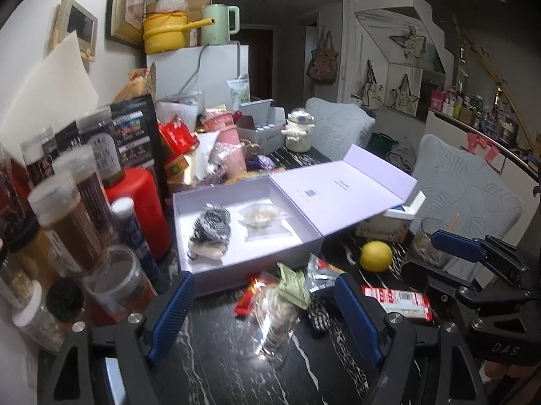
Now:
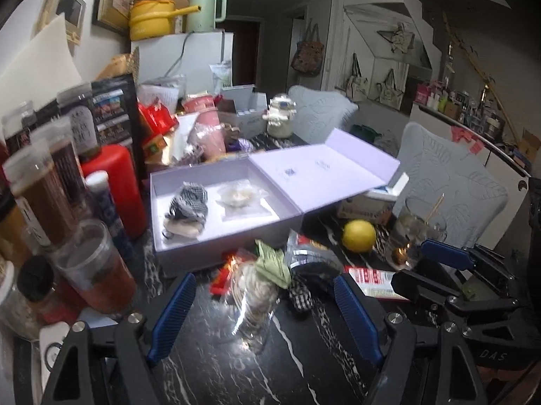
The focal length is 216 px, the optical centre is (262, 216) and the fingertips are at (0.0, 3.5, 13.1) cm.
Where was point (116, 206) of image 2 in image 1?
[142, 229]
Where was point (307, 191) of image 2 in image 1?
[327, 214]
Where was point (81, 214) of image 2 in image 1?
[108, 240]
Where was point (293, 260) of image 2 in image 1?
[313, 285]
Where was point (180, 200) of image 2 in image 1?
[204, 223]
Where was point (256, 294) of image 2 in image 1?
[277, 315]
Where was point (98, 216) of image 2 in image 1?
[125, 241]
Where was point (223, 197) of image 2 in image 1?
[245, 219]
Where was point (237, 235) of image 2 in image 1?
[260, 259]
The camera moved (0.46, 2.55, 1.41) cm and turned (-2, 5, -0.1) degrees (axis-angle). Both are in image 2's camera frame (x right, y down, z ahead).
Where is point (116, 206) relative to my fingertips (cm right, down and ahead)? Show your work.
In image 1: (142, 229)
Lens distortion: too large to triangulate
Depth by eye: about 27.3 cm
Right of the camera: about -22.2 cm
Down from the camera: about -1.5 cm
Offset = (right, down, depth) - fingertips = (-22.2, -1.5, 27.3) - (0.0, 3.5, 13.1) = (-22.2, -5.0, 14.2) cm
Between the fingers? no
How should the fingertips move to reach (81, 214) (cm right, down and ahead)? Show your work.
In image 1: (108, 240)
Lens distortion: too large to triangulate
Depth by eye: about 20.3 cm
Right of the camera: about -23.2 cm
Down from the camera: about -0.2 cm
Offset = (right, down, depth) - fingertips = (-23.2, -0.2, 20.3) - (0.0, 3.5, 13.1) = (-23.2, -3.7, 7.2) cm
Between the fingers? no
